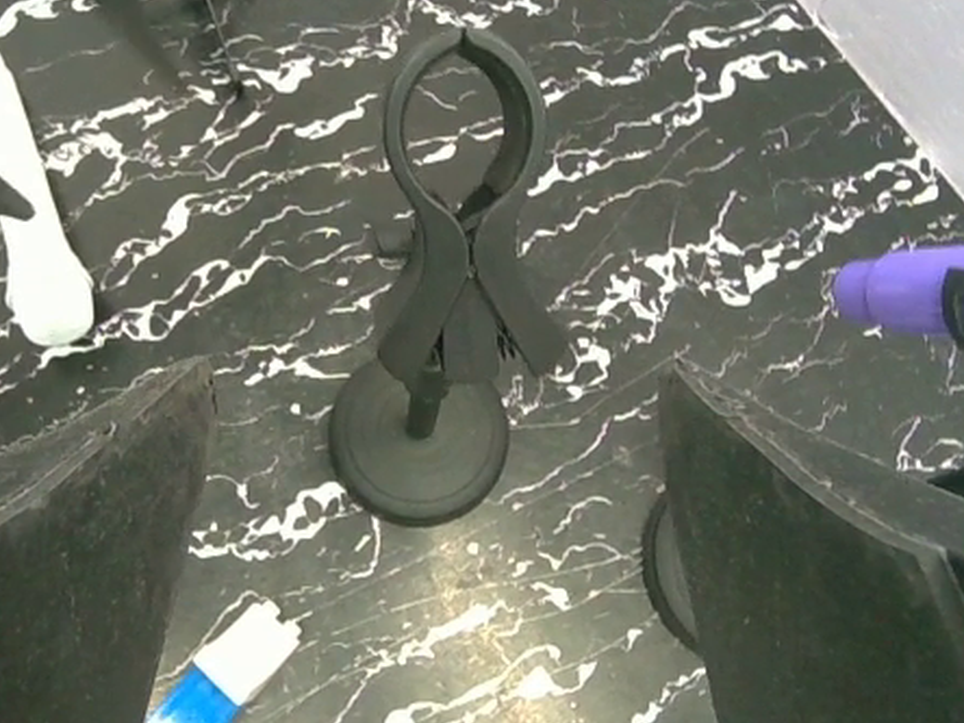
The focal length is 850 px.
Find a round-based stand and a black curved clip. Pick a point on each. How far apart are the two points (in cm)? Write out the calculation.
Round-based stand: at (409, 480), depth ~ 50.2 cm
Black curved clip: at (463, 311), depth ~ 23.7 cm
Difference across the image ~ 11.6 cm
Depth difference = 50.2 - 23.7 = 26.5 cm
Distance = sqrt(difference across the image**2 + depth difference**2) = sqrt(11.6**2 + 26.5**2) = 28.9 cm
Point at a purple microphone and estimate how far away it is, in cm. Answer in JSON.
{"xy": [891, 292], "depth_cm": 30.1}
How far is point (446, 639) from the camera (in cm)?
47.8
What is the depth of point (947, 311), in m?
0.275
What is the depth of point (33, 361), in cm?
53.1
